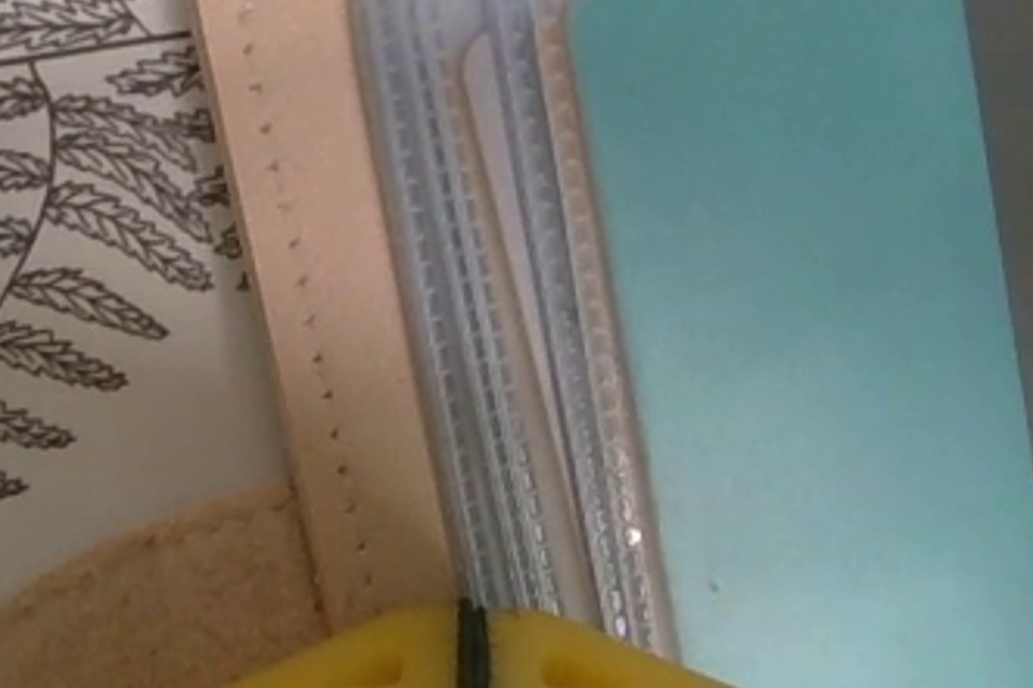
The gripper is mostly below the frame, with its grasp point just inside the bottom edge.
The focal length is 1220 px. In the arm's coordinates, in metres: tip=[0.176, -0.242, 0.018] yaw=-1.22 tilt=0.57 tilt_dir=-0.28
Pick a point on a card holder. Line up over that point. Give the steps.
Card holder: pixel (278, 253)
Spot straight below the gripper: (445, 641)
Gap right in the picture ≈ -0.014 m
Gap up in the picture ≈ 0.033 m
Picture right, in the arm's axes = (cos(yaw), sin(yaw)) = (cos(-1.22), sin(-1.22)) = (0.344, -0.939)
Picture up, in the arm's axes = (-sin(yaw), cos(yaw)) = (0.939, 0.344)
Move = gap right × picture right + gap up × picture up = -0.014 × (0.344, -0.939) + 0.033 × (0.939, 0.344) = (0.026, 0.024) m
Target = tip + move = (0.176, -0.242) + (0.026, 0.024) = (0.202, -0.218) m
Distance to move = √(0.026² + 0.024²) = 0.035 m
Lined up before moving (within 0.02 m)? 0.035 ≥ 0.02, so no
